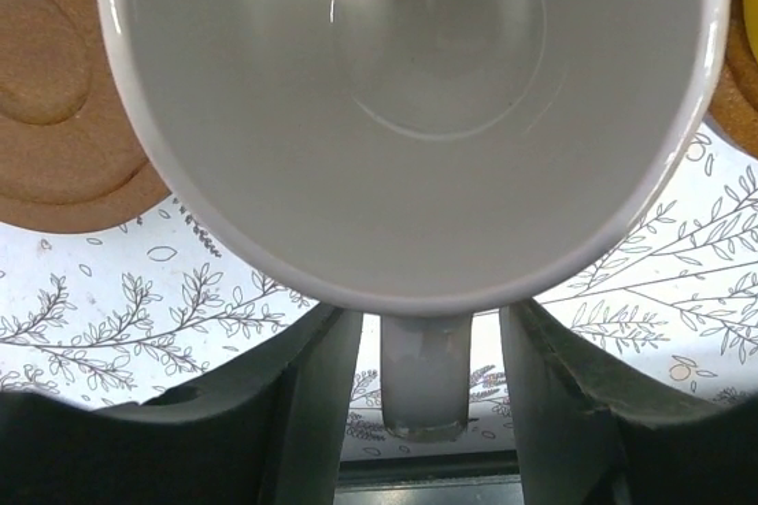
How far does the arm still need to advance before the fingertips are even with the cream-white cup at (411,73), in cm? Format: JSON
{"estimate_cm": 3.2}
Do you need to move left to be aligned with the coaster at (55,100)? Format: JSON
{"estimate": true}
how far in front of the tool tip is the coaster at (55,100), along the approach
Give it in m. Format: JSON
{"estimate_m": 0.050}
